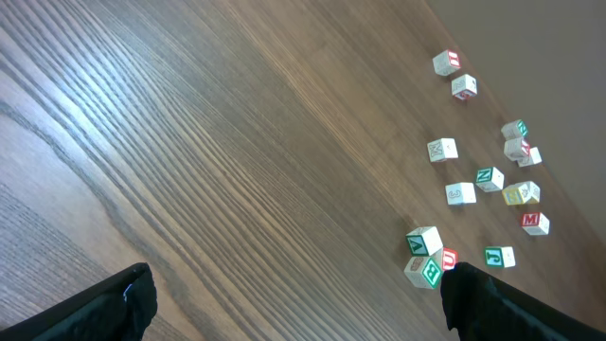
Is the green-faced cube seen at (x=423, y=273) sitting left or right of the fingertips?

Right.

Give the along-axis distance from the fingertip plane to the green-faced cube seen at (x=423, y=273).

0.214 metres.

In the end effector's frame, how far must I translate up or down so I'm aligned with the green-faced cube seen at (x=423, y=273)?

Down by 0.208 metres.

